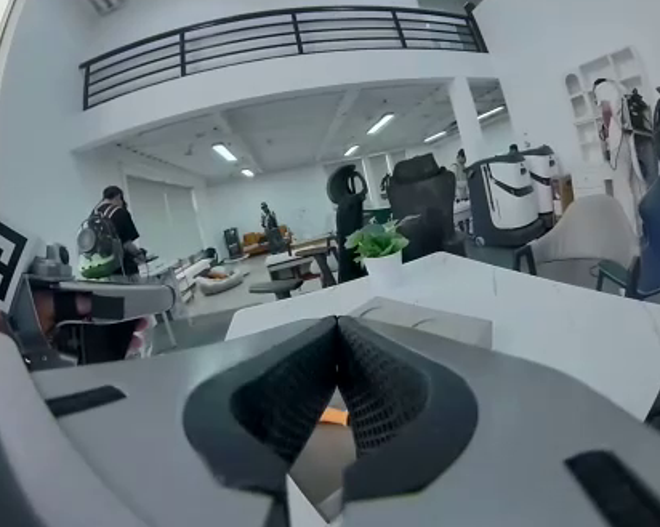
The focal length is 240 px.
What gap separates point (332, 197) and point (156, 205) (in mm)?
4963

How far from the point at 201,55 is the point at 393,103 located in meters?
3.169

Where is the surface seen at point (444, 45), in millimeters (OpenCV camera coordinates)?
(1770, -3221, 2473)

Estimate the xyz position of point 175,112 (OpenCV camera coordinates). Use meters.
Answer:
(-1.748, -1.544, 2.064)

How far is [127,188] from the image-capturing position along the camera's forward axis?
10.817 ft

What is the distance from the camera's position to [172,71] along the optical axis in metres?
2.043

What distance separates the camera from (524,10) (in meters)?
1.442

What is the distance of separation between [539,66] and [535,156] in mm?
1261

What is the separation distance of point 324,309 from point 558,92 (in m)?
3.591

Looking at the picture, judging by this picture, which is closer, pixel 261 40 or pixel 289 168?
pixel 261 40

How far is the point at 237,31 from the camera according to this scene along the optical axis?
2.028m

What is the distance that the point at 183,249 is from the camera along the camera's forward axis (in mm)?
5319

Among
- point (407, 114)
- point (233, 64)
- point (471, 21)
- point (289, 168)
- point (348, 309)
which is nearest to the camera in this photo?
point (348, 309)

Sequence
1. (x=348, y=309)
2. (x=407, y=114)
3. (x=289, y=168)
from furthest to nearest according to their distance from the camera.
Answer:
(x=289, y=168) > (x=407, y=114) > (x=348, y=309)

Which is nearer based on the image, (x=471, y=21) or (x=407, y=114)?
(x=471, y=21)

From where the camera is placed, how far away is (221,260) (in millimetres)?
6119

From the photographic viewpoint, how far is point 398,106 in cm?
368.4

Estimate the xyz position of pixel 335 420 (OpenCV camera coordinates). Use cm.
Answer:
(0.5, 19.0, 28.2)

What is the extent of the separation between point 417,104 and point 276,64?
9.345ft

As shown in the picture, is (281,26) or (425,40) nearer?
(281,26)

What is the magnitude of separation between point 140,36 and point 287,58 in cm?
219.6

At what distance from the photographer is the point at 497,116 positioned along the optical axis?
3.513 m

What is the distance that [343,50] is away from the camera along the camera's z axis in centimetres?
220.8
